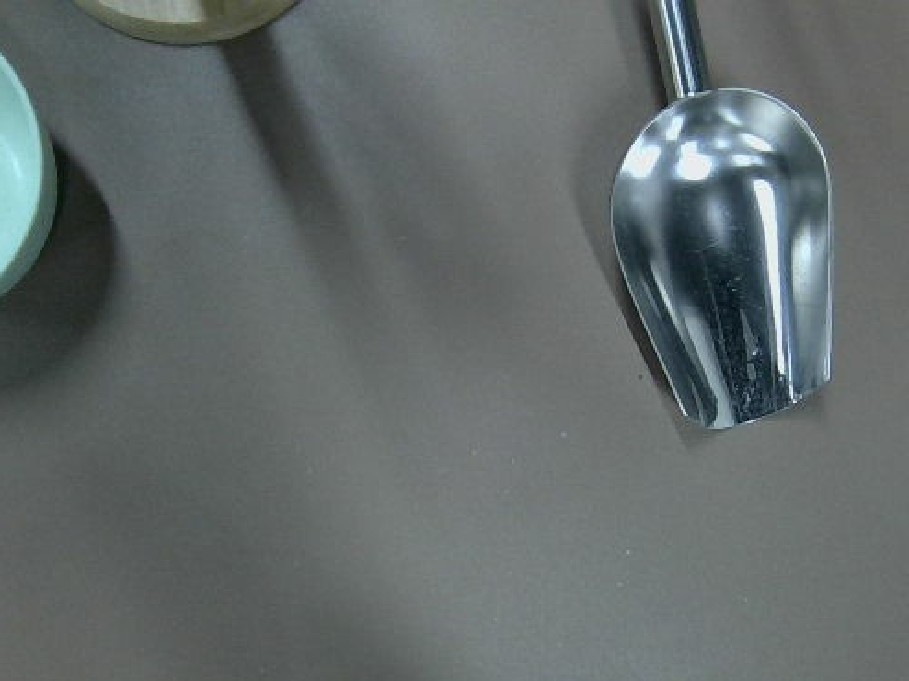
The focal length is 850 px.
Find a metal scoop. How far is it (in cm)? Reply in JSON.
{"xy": [722, 184], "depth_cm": 36.6}
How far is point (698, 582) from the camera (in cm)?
40.4
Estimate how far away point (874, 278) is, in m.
0.403
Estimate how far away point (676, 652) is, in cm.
40.5
